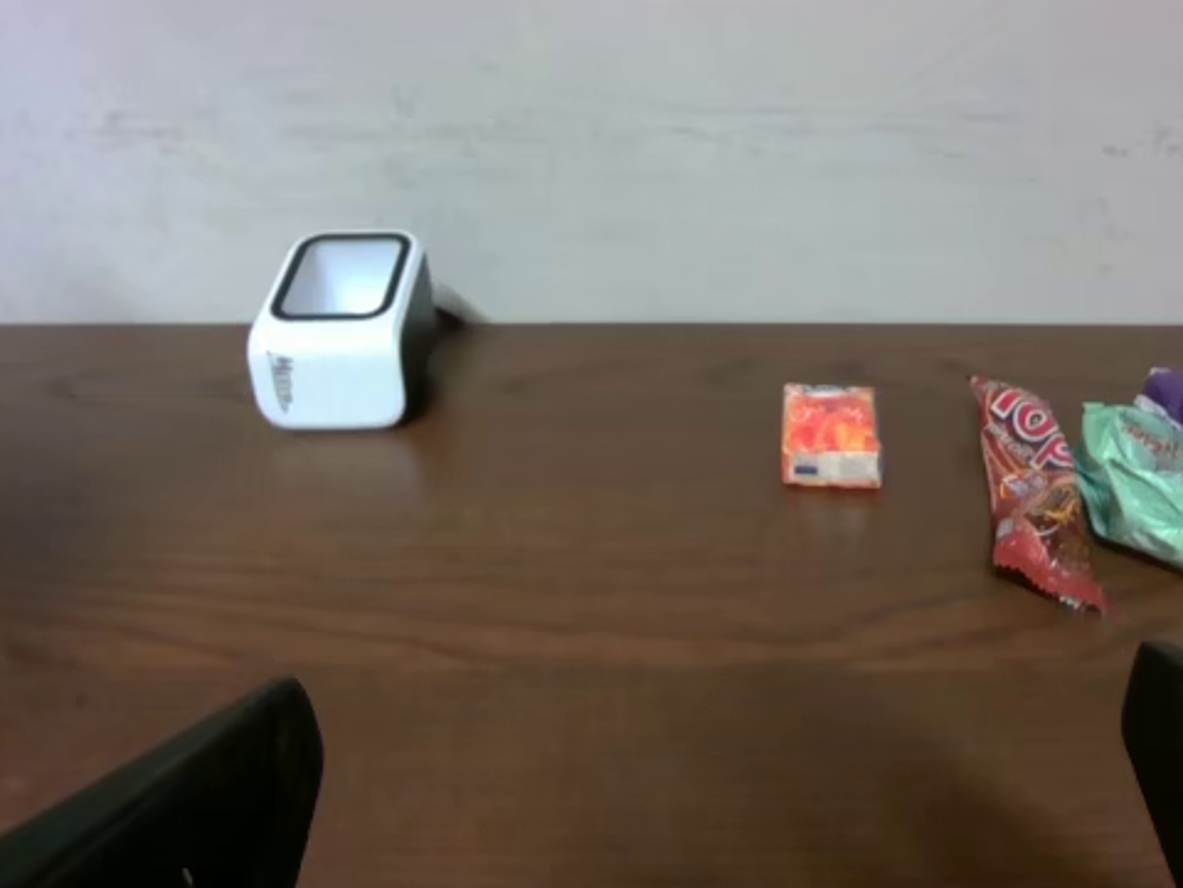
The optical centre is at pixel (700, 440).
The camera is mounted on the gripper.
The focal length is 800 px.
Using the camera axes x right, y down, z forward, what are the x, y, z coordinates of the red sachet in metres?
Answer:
0.158, 0.031, 0.371
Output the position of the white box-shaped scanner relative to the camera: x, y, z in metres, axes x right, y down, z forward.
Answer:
-0.202, -0.063, 0.451
